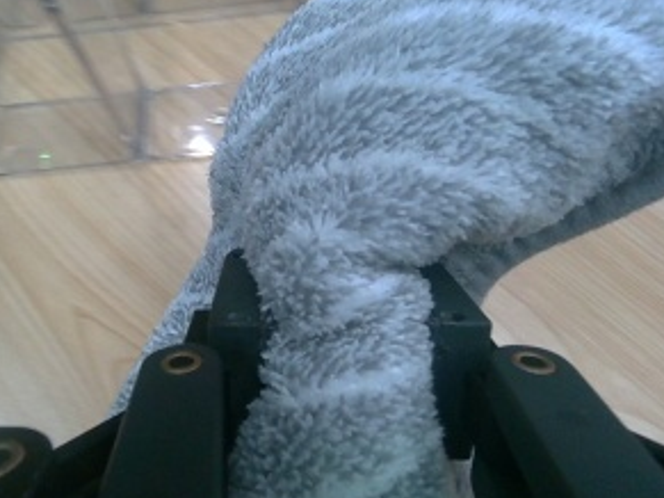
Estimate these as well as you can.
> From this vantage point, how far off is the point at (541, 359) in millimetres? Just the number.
75
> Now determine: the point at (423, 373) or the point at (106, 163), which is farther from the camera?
point at (106, 163)
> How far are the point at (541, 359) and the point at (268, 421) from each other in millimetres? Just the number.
41
